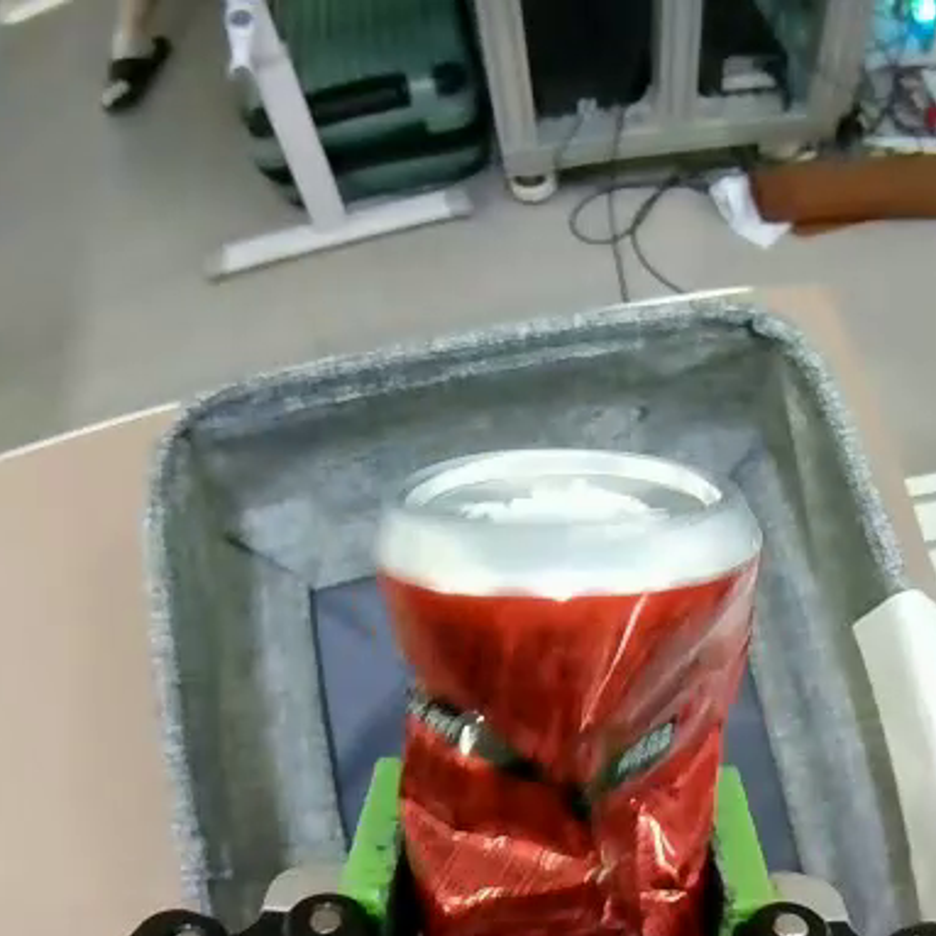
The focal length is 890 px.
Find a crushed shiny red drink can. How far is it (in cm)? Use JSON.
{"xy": [568, 587], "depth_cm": 9.5}
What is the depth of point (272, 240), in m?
1.452
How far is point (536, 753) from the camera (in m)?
0.105
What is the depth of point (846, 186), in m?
1.370
